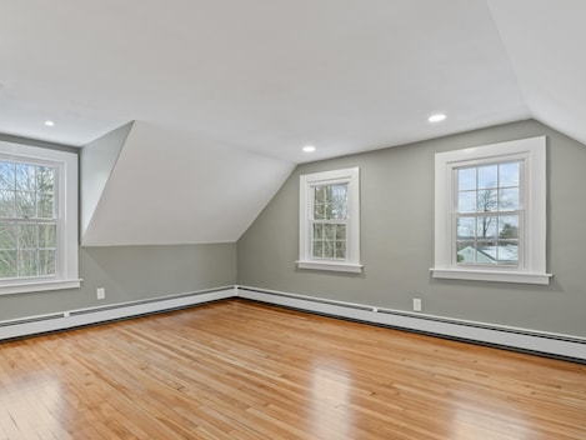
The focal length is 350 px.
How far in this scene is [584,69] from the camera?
1758 millimetres

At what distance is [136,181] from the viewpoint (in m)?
3.91

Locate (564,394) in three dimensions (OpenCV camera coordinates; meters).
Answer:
(1.92, 1.25, 2.50)

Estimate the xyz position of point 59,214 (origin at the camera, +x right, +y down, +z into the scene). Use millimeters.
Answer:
(-2884, -65, 4155)

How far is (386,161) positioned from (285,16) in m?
2.91

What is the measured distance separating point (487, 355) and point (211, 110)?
3418mm

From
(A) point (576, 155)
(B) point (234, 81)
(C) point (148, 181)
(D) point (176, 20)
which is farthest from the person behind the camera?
(C) point (148, 181)

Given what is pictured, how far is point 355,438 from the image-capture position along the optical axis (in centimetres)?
192

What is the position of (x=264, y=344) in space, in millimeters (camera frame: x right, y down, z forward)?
(-310, 1322, 3607)

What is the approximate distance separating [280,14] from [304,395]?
2.38 metres

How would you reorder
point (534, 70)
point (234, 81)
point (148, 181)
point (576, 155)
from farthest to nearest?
point (148, 181), point (576, 155), point (234, 81), point (534, 70)

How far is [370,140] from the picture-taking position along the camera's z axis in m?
4.12

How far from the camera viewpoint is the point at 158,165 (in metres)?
3.89

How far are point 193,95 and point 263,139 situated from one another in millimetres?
1335

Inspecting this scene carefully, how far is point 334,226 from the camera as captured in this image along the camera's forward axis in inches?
197

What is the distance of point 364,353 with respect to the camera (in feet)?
11.0

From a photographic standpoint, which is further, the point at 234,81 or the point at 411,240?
the point at 411,240

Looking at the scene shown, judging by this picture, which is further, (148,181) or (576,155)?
(148,181)

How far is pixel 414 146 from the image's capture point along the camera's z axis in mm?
4221

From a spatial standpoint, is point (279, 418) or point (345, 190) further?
point (345, 190)

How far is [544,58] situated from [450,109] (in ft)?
4.07

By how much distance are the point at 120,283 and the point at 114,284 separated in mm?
85

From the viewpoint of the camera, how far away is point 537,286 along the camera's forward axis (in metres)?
3.36
